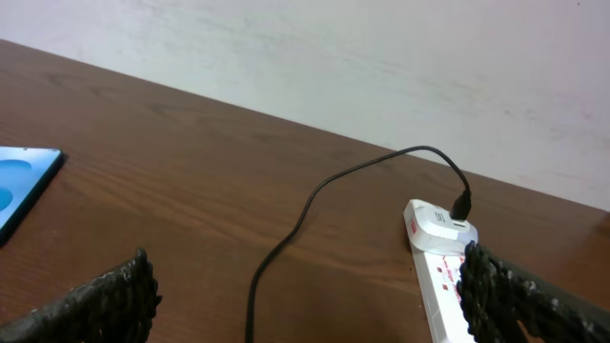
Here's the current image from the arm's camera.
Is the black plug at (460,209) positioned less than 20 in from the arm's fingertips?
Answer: yep
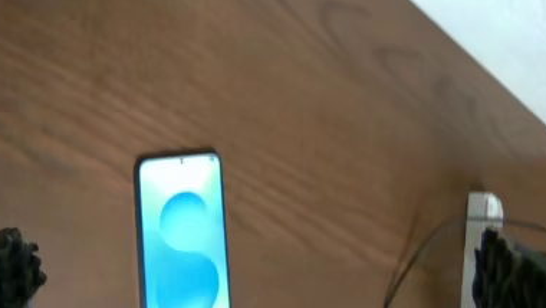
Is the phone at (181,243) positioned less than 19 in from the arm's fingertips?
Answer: yep
